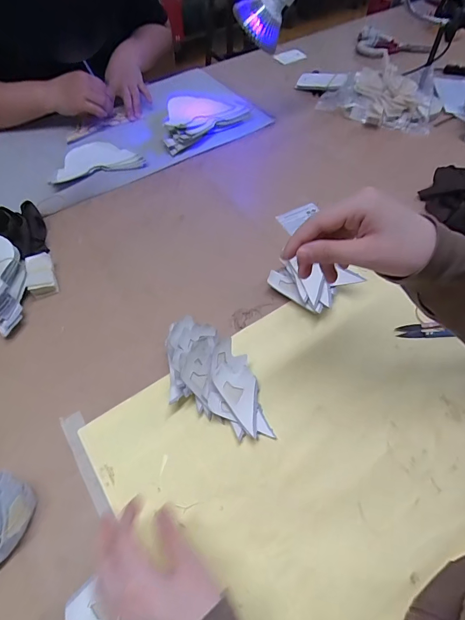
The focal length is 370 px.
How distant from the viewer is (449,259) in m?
0.294

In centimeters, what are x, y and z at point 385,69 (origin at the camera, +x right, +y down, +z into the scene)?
(34.2, -53.8, 84.2)

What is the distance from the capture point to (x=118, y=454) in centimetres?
39.8

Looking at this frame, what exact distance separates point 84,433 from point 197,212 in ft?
1.224

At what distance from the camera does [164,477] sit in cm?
38.4

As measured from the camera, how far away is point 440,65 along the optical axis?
96.1 cm

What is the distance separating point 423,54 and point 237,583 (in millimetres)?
1325

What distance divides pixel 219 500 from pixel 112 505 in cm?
10.7

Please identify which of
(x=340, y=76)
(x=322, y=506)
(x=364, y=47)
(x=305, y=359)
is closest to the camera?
(x=322, y=506)

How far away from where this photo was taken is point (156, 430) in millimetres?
412

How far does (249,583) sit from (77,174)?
0.646m

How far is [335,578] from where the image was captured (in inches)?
13.20

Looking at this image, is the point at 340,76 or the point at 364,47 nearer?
the point at 340,76

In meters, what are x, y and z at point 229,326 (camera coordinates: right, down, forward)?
(-0.004, 0.022, 0.488)

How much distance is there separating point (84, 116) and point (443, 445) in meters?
0.805

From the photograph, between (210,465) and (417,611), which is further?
(210,465)

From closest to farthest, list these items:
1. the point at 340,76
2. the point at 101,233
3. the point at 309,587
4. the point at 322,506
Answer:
the point at 309,587 < the point at 322,506 < the point at 101,233 < the point at 340,76

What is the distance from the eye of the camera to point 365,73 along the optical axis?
845mm

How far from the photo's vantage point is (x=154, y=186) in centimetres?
62.9

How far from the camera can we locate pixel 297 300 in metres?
0.491

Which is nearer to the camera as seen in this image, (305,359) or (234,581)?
(234,581)

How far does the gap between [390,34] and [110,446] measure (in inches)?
50.52

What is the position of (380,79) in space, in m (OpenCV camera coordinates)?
(0.322, -0.501, 0.819)
